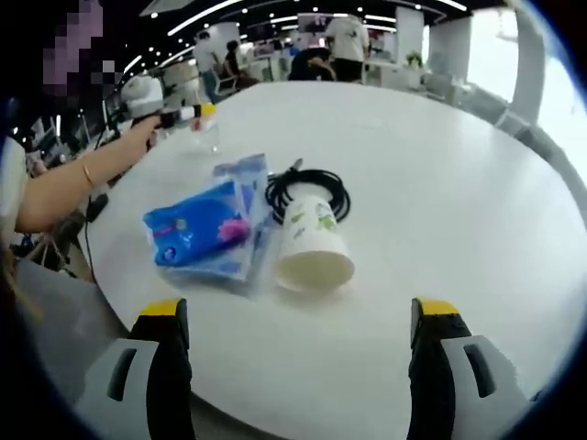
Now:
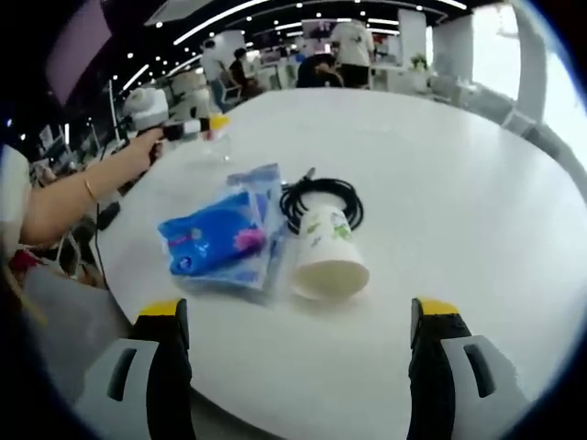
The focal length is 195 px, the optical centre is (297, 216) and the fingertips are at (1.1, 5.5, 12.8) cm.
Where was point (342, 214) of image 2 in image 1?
[328, 206]
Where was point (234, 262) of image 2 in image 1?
[218, 253]
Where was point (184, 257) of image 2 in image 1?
[169, 247]
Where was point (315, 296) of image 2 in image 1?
[298, 288]
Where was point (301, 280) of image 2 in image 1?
[284, 272]
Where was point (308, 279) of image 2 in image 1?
[292, 270]
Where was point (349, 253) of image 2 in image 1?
[334, 245]
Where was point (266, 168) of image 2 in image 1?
[253, 158]
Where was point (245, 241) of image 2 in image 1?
[229, 231]
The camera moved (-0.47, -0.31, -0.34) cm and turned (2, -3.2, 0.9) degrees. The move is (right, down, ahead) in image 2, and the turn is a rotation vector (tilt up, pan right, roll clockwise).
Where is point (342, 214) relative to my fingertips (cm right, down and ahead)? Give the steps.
Same point in image 1: (328, 206)
Lens distortion: small
Without the rotation = (328, 206) rotated by (-2, 3.2, -0.9) degrees = (339, 212)
Shift in x = 339 − 342 = -3 px, too small to triangulate
Depth ≈ 20.3 cm
Right of the camera = (x − centre x) × depth ÷ focal length = (342 − 297) × 20.3 ÷ 195 = 4.7 cm
Down from the camera = (y − centre y) × depth ÷ focal length = (214 − 216) × 20.3 ÷ 195 = -0.2 cm
From the fingertips = (right, down, depth) − fingertips = (4.7, -0.2, 20.3) − (1.1, 5.5, 12.8) = (3.6, -5.7, 7.5) cm
Between the fingers? no
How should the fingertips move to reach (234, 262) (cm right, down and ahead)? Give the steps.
Same point in image 1: (218, 253)
Lens distortion: small
Without the rotation = (218, 253) rotated by (-2, 3.2, -0.9) degrees = (231, 260)
Shift in x = 231 − 234 = -3 px, too small to triangulate
Depth ≈ 21.7 cm
Right of the camera ≈ -7.4 cm
Down from the camera ≈ 5.4 cm
From the fingertips = (right, down, depth) − fingertips = (-7.4, 5.4, 21.7) − (1.1, 5.5, 12.8) = (-8.5, -0.1, 8.9) cm
Between the fingers? no
